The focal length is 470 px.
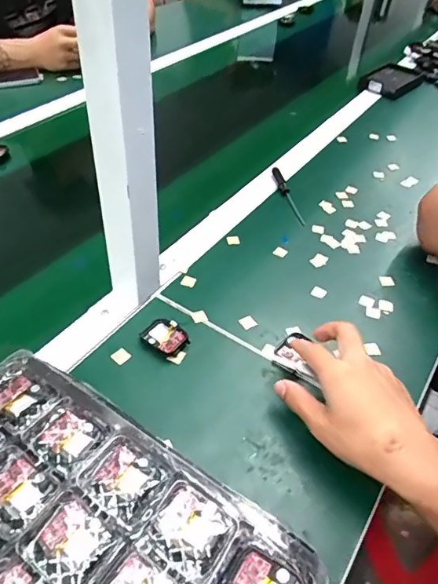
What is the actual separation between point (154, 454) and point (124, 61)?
290 millimetres

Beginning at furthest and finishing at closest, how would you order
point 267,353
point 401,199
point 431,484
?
point 401,199
point 267,353
point 431,484

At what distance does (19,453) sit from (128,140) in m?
0.257

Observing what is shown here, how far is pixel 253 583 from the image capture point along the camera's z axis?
0.280 metres

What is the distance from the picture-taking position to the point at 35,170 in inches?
52.82

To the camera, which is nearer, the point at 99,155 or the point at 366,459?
the point at 366,459

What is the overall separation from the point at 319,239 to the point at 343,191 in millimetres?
132

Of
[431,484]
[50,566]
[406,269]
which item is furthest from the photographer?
[406,269]

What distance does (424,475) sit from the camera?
0.343 metres

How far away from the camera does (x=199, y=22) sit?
1.745 metres

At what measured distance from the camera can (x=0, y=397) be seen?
0.371 meters

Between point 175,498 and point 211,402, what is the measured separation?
14.1 cm

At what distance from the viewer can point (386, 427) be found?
0.361 meters

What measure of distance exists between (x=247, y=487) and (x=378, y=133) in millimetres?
723

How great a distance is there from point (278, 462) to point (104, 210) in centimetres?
28.5

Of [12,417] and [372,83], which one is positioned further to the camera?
[372,83]

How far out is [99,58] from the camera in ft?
1.154

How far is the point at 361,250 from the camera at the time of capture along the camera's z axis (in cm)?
62.8

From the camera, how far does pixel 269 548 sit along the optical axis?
29.7 centimetres

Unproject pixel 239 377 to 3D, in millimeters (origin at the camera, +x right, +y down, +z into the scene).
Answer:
(21, 86, 473)

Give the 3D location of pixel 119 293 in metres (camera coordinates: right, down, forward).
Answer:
(-0.110, 0.002, 0.518)

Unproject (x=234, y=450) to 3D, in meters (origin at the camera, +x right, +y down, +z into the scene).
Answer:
(0.014, 0.141, 0.417)

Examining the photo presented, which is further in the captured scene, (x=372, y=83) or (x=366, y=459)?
(x=372, y=83)
